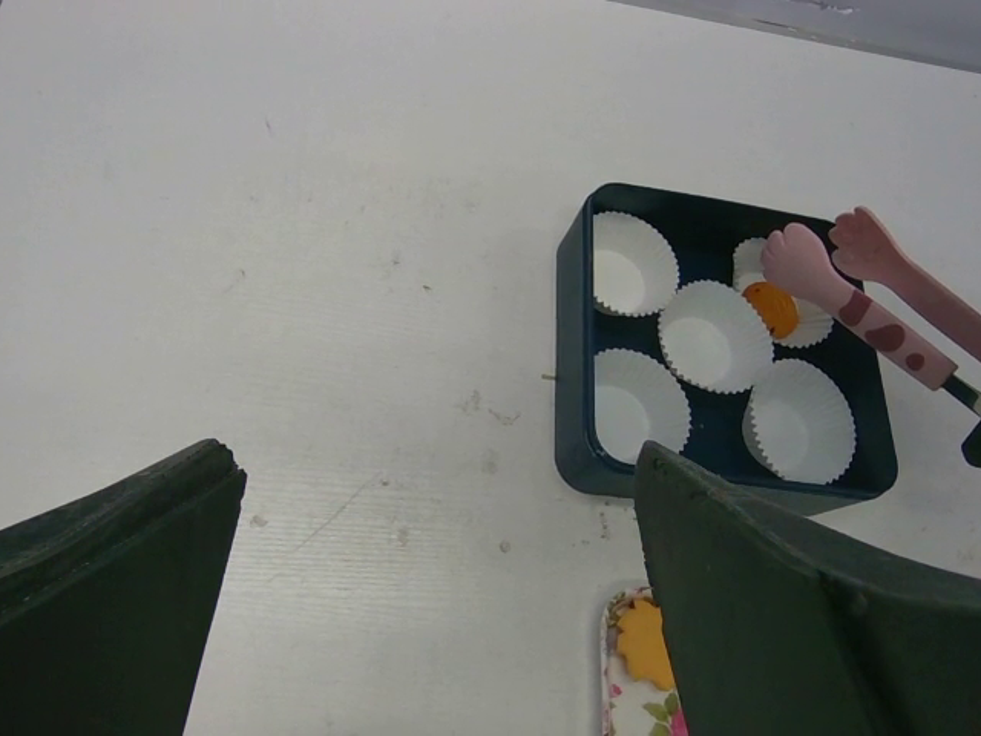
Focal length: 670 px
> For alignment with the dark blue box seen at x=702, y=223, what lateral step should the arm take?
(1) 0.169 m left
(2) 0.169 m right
(2) 0.169 m right
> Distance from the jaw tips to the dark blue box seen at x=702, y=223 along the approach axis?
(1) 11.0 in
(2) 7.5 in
(1) 11.0 in
